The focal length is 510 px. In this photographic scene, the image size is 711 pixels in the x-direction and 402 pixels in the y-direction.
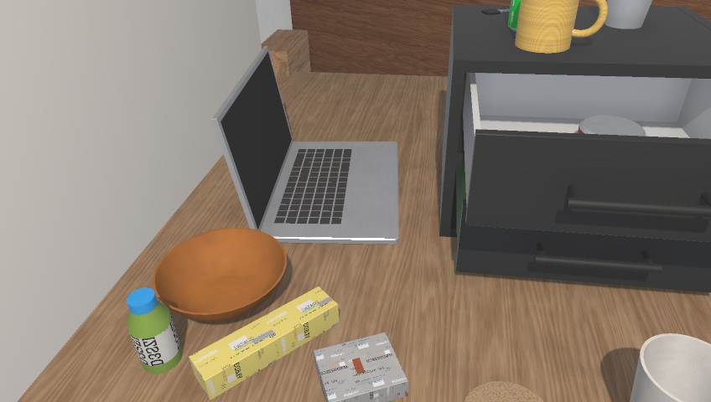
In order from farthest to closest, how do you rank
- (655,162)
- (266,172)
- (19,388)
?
(266,172) → (19,388) → (655,162)

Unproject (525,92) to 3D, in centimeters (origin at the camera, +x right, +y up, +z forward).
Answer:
(26.8, 17.2, 80.1)

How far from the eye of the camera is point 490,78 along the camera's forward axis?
0.797 meters

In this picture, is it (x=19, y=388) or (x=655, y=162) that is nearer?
(x=655, y=162)

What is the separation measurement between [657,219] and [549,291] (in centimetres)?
20.3

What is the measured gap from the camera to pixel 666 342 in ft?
1.634

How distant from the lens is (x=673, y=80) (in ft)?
2.480

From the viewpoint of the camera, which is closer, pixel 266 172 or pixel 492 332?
pixel 492 332

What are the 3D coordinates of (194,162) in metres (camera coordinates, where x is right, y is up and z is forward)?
(-0.363, 0.086, 1.146)

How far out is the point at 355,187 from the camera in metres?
0.927

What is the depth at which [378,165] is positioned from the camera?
992mm

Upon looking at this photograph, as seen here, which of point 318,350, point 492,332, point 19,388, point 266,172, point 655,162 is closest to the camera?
point 655,162

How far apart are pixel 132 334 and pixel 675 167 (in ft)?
1.981

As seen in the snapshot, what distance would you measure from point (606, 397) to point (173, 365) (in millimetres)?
502

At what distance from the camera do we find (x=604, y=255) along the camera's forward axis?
2.179 ft

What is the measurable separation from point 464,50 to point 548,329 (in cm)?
38.5

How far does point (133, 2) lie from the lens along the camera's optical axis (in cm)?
88.4

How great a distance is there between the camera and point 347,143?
3.524 ft

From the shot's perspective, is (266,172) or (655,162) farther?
(266,172)

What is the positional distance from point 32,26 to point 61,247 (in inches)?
12.36

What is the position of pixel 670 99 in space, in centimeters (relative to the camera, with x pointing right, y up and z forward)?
(47.9, 15.5, 77.1)

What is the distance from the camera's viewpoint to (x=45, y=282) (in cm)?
73.3

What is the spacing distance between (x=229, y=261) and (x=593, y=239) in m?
0.508
